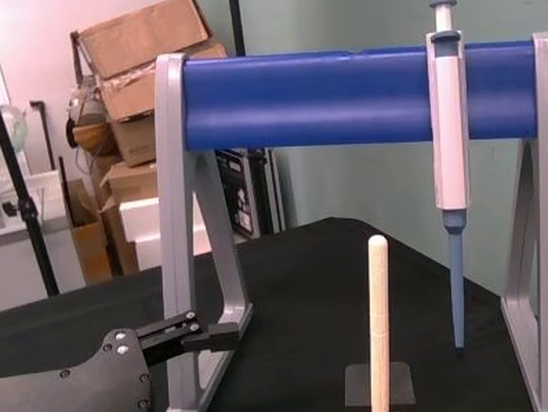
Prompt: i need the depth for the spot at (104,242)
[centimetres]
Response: 215 centimetres.

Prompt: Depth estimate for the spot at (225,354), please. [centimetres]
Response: 50 centimetres.

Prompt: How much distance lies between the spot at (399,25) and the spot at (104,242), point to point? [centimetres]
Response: 151 centimetres.

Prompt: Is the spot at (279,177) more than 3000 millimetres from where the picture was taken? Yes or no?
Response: No.

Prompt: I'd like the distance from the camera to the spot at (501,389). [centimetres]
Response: 43 centimetres.

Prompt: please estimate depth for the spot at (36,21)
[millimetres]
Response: 2325 millimetres.

